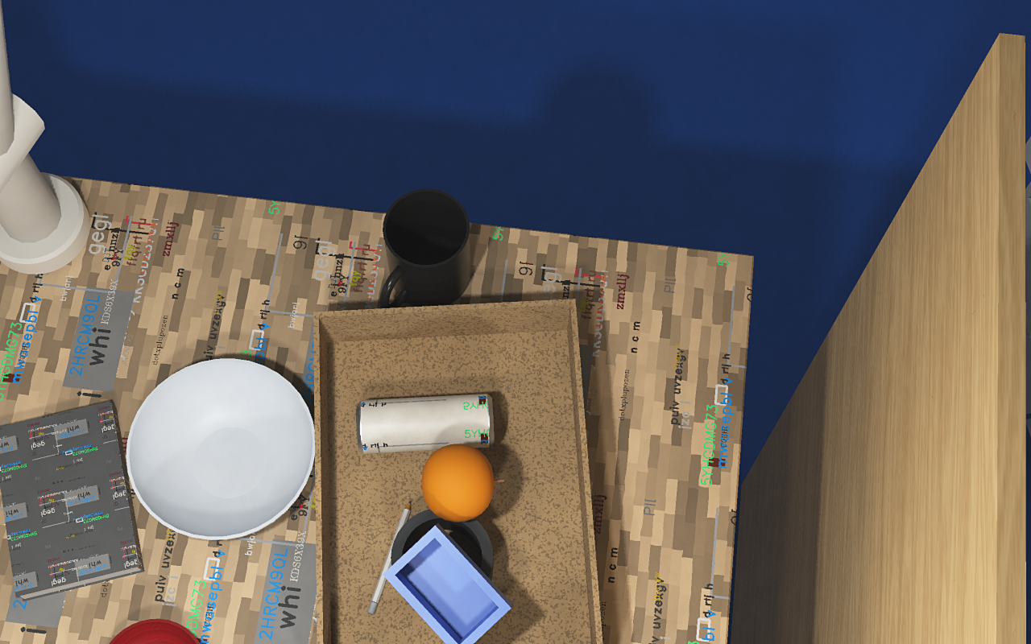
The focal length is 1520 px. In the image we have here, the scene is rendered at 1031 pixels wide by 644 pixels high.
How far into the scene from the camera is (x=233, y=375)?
1516mm

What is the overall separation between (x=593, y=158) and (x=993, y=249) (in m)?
1.559

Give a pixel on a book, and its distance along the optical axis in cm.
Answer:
(68, 501), 147.8 cm

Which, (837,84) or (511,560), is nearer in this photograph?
(511,560)

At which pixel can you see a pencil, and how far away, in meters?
[387, 563], 1.475 meters

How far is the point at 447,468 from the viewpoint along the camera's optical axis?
4.587 feet

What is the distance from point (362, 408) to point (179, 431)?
19.1 centimetres

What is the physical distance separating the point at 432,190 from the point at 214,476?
35.8 cm

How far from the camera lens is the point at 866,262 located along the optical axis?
102.35 inches

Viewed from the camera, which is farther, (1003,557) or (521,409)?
(521,409)

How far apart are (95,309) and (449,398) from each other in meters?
0.392

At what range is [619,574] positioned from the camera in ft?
4.867

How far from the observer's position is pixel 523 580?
4.846 feet

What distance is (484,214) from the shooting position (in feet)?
8.611

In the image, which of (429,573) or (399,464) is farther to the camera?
(399,464)

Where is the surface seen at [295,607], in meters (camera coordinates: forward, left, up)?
(1.468, 0.213, -0.276)

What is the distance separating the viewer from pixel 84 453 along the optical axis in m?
1.496

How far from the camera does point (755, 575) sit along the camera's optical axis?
2.183 metres

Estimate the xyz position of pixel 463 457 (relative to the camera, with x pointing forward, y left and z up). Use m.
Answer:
(1.405, 0.048, -0.126)
